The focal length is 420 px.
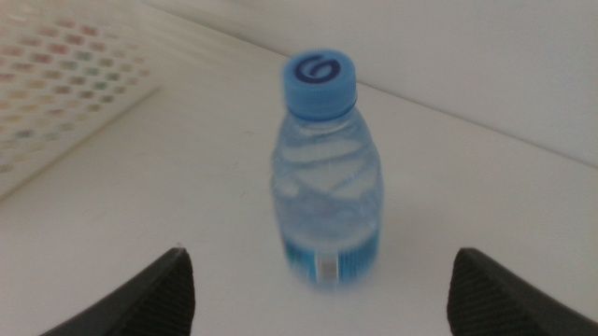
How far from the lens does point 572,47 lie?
0.31 metres

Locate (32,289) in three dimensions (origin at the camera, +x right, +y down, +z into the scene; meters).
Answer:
(-0.197, 0.091, 0.313)

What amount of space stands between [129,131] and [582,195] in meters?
0.40

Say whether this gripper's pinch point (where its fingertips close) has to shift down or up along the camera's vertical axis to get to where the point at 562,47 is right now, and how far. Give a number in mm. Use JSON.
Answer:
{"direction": "up", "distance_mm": 120}

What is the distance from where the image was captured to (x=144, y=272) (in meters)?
0.10

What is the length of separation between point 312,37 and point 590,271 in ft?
1.09

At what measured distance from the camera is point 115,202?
360 millimetres

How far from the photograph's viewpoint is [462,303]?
4.29 inches

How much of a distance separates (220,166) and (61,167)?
0.15m

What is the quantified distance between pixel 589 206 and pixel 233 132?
0.30 metres

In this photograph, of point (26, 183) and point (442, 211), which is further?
point (26, 183)

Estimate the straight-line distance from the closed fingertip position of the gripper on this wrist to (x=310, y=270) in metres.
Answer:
0.17

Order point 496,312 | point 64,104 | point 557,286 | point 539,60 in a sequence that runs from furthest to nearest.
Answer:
point 64,104, point 539,60, point 557,286, point 496,312

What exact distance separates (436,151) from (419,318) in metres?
0.15

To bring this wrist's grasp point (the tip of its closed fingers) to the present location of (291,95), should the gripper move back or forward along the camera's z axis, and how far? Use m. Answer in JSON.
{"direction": "forward", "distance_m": 0.070}

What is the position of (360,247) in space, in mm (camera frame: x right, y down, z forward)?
(39, 51, 269)

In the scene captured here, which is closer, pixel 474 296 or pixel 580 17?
pixel 474 296

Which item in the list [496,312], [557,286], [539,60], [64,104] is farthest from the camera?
[64,104]

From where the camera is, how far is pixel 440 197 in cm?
34.4

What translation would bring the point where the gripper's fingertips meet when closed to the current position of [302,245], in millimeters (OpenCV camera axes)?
(-5, 17, 143)

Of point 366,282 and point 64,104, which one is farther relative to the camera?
point 64,104

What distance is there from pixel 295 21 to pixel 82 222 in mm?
292

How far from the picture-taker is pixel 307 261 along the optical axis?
27.6 centimetres

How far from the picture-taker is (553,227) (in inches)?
12.59

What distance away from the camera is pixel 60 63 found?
0.36m

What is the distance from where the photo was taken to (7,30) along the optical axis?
310 millimetres

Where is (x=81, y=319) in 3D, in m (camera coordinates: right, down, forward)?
(-0.041, 0.029, 0.079)
